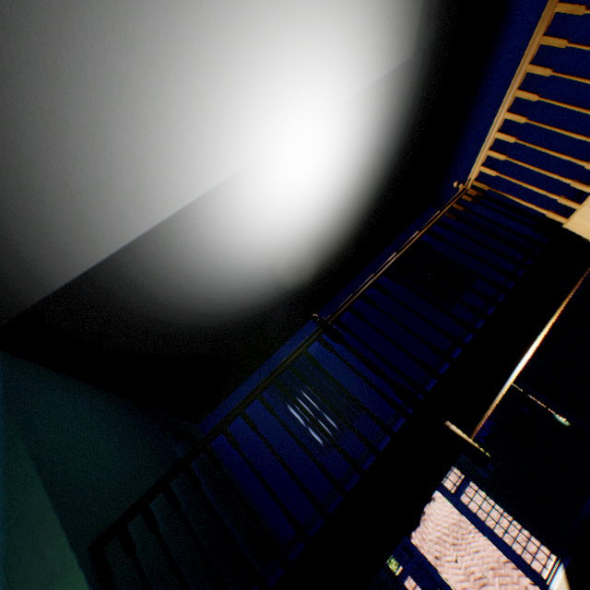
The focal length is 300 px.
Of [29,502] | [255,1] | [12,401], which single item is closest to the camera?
[29,502]

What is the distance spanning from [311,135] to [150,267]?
111 inches

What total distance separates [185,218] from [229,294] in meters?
1.74

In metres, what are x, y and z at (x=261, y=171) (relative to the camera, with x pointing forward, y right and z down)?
(3.92, -0.45, -1.63)

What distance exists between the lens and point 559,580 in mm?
5117

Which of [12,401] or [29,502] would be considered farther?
[12,401]

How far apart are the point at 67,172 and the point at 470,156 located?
919 centimetres

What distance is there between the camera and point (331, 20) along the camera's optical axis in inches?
132

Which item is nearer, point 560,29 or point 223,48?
point 223,48

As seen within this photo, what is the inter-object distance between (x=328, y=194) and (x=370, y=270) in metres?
4.15

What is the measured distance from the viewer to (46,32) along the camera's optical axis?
1943mm

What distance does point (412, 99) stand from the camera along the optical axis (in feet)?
17.8

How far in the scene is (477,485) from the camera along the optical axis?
606cm

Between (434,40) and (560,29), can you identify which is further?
(560,29)

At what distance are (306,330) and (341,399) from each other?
2.10m

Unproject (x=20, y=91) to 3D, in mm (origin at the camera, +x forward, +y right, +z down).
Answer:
(2014, -1872, -1388)

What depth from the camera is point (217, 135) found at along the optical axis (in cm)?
318

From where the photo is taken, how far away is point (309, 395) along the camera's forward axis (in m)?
7.04

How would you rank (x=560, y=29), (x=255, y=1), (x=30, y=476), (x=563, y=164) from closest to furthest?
1. (x=30, y=476)
2. (x=255, y=1)
3. (x=560, y=29)
4. (x=563, y=164)

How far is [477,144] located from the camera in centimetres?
777

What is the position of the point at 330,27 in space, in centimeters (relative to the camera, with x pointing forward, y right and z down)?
(338, 41, -307)

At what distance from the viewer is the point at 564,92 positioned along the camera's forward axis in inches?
235

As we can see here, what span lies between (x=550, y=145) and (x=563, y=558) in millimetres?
8313
